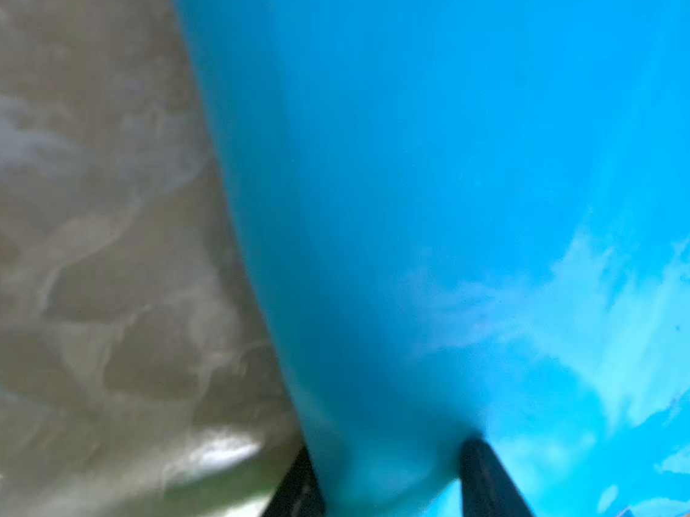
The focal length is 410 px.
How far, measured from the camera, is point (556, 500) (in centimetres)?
11.8

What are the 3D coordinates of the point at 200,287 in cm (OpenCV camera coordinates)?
(-2.3, 0.4, 7.1)

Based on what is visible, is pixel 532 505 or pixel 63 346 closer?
pixel 63 346

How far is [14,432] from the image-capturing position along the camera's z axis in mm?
69

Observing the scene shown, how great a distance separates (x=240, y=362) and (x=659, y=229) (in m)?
0.092

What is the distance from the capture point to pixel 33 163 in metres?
0.058

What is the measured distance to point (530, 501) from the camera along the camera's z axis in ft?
0.373

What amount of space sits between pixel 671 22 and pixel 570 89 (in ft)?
0.080

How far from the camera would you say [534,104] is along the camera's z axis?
5.9 cm

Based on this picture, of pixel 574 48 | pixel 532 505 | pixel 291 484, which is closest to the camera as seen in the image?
pixel 574 48

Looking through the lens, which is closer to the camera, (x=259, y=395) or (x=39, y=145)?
(x=39, y=145)

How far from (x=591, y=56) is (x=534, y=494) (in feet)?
0.357

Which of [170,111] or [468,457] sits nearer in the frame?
[170,111]

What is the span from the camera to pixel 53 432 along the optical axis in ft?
0.234

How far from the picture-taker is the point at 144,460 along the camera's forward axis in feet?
0.256

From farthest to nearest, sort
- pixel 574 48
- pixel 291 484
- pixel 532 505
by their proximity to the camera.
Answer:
pixel 532 505, pixel 291 484, pixel 574 48

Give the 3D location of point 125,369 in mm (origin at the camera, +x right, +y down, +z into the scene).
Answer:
(-34, 16, 71)

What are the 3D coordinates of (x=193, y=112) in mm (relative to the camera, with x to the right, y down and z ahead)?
(-21, -20, 61)

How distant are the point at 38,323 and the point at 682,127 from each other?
0.115 metres

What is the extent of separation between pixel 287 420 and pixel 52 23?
7.0cm

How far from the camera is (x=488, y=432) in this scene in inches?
3.78

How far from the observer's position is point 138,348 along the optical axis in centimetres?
7.1
